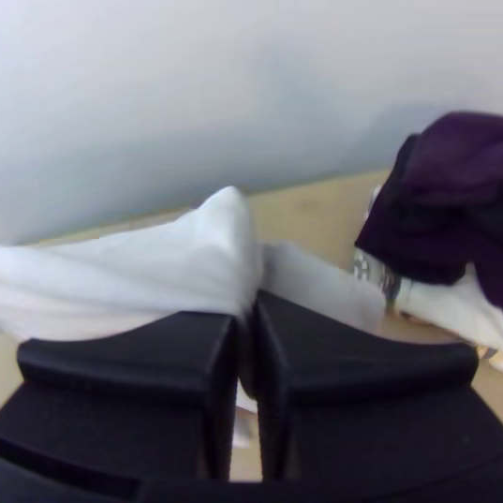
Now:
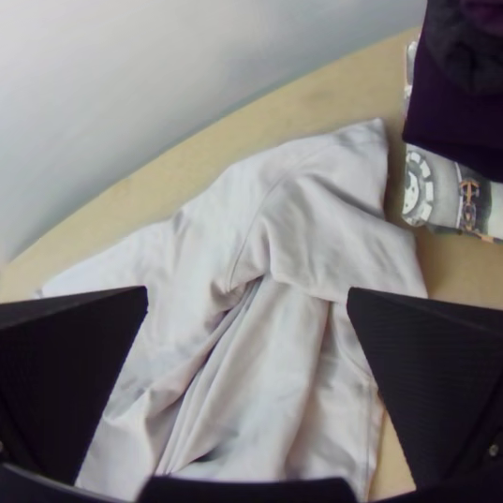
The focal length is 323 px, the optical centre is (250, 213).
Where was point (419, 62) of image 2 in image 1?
[376, 203]
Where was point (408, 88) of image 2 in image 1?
[366, 216]
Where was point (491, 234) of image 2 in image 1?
[397, 308]
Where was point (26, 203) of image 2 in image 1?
[41, 209]
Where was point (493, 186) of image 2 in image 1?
[402, 280]
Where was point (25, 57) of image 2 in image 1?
[104, 97]
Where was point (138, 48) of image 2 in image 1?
[191, 128]
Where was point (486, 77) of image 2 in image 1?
[406, 221]
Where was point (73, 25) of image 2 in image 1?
[152, 92]
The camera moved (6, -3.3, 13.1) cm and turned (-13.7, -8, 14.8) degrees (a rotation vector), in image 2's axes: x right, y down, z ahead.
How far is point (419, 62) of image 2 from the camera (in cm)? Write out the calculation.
Match in image 1: (376, 203)
Lens distortion: too large to triangulate
Estimated depth ≈ 16.5 cm
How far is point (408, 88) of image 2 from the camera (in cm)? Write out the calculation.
Match in image 1: (366, 216)
Lens distortion: too large to triangulate
Estimated depth ≈ 19.7 cm
